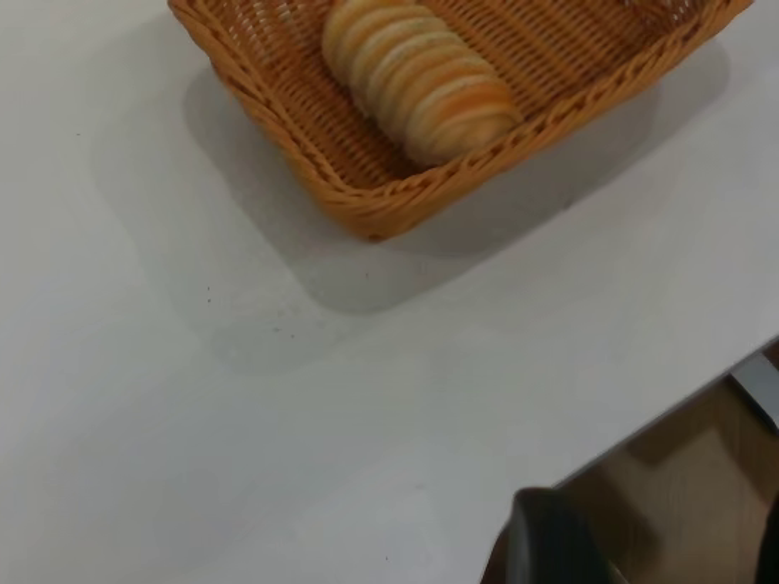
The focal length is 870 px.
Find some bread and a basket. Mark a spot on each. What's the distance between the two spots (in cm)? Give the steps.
Bread: pixel (413, 77), depth ~ 45.4 cm
Basket: pixel (571, 57), depth ~ 52.6 cm
Difference across the image ~ 10.7 cm
Depth difference = 52.6 - 45.4 = 7.2 cm
Total distance = sqrt(difference across the image**2 + depth difference**2) = sqrt(10.7**2 + 7.2**2) = 12.9 cm
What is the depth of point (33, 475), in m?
0.446
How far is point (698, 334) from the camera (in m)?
0.462
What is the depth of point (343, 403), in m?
0.453
